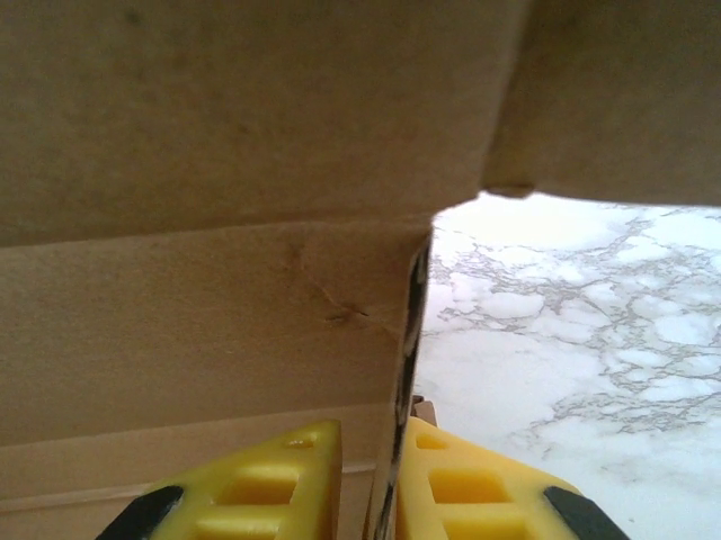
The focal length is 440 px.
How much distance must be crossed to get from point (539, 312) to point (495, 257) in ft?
0.194

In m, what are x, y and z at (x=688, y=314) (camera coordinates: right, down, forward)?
(0.194, 0.024, 0.259)

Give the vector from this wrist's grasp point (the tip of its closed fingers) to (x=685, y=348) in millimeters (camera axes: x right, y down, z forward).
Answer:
(179, 5, 149)

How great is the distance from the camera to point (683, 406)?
0.715 ft

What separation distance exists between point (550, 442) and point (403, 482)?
0.587 feet

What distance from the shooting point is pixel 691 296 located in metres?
0.269

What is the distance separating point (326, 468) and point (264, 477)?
10 mm

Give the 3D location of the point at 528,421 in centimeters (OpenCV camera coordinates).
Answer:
(8.6, 7.5, 22.4)

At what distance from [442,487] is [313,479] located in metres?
0.021

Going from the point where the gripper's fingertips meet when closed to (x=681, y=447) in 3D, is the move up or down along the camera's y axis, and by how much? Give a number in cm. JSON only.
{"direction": "down", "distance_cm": 4.5}

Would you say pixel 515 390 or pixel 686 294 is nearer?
pixel 515 390

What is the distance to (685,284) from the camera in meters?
0.276

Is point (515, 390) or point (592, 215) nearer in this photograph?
point (515, 390)

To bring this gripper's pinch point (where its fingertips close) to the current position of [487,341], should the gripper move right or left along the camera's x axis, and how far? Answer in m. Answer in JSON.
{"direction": "right", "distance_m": 0.076}

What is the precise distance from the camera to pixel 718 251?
0.965ft

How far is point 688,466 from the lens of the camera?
0.197 m

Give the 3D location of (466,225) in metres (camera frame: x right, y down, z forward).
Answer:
(0.085, -0.039, 0.355)

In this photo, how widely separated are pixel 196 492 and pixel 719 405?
254 millimetres

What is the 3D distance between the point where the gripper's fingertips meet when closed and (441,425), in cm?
14.8

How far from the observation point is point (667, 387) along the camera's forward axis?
227mm

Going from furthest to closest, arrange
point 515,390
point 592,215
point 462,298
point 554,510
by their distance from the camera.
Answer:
point 592,215 > point 462,298 > point 515,390 > point 554,510

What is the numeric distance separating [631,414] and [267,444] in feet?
0.691

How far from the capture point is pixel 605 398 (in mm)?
227

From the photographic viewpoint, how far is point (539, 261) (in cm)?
31.2

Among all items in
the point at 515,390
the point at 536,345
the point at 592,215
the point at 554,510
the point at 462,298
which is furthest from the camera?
the point at 592,215

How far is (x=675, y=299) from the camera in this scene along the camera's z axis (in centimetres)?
26.8

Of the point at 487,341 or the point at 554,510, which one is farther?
the point at 487,341
